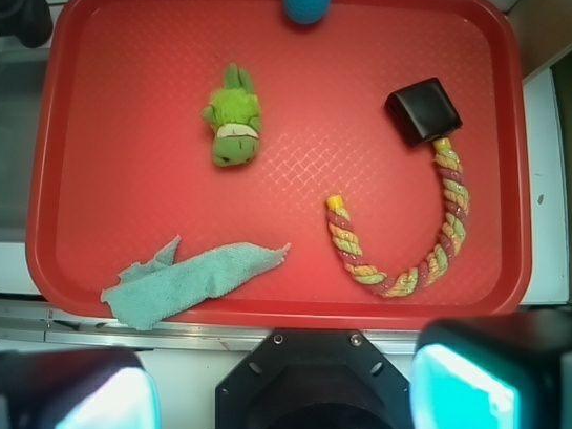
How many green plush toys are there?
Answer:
Just one
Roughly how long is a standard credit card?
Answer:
About 8.5 cm
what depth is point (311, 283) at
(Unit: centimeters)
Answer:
Approximately 28.0 centimetres.
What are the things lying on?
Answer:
They are lying on a red tray with a textured surface.
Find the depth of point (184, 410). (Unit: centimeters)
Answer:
Close to 26.8 centimetres.
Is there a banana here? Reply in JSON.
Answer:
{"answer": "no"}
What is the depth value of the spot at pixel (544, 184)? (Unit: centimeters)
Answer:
The spot at pixel (544, 184) sits about 30.0 centimetres away.
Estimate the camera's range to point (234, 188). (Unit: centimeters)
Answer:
Close to 28.8 centimetres.
